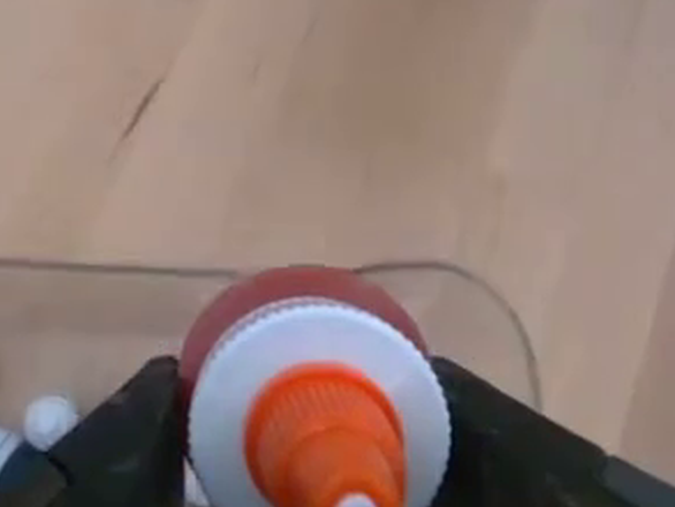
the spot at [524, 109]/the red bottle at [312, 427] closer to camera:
red bottle at [312, 427]
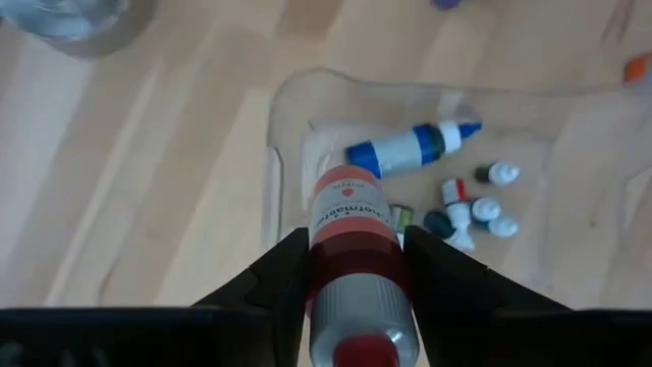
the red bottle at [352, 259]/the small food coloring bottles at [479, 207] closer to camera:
red bottle
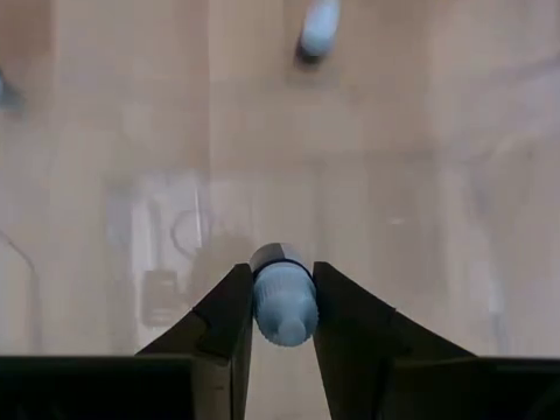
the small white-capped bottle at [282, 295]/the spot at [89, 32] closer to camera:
small white-capped bottle at [282, 295]
